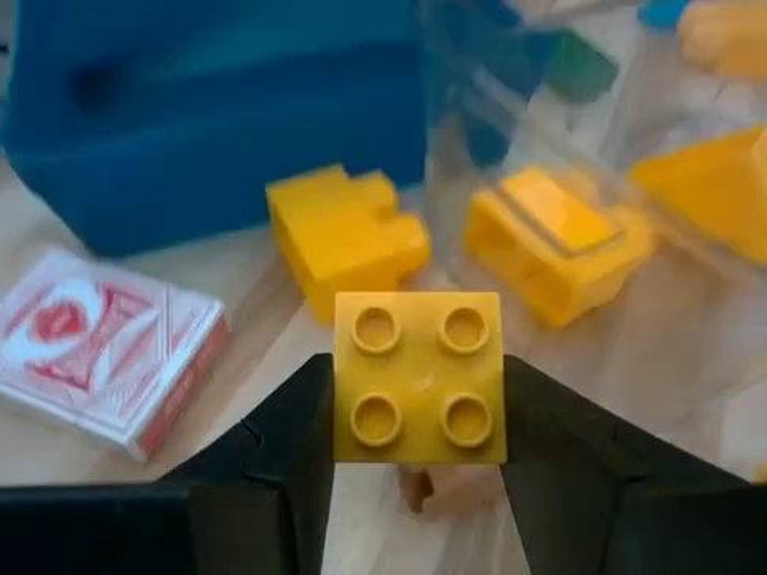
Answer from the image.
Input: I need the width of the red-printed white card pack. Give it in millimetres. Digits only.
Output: 65
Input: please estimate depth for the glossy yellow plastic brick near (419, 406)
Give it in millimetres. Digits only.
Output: 96
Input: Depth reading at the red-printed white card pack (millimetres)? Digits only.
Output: 199
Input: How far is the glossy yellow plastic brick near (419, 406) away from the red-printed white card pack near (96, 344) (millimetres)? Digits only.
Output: 154
